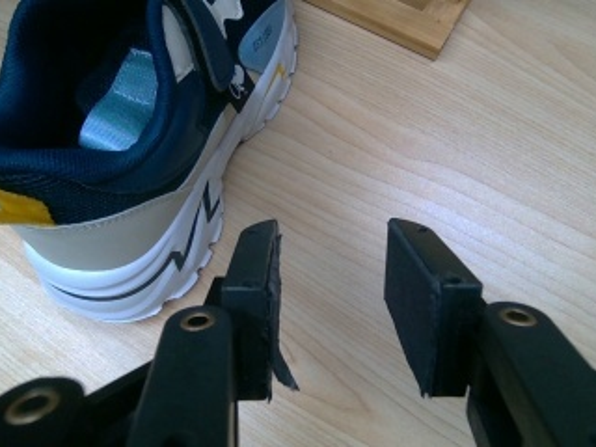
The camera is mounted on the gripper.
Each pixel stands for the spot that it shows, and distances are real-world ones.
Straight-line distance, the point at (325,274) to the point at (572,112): 16.9 centimeters.
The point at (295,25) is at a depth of 23.8 centimeters.
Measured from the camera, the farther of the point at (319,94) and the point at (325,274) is the point at (319,94).
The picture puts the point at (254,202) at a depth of 21.6 centimeters.
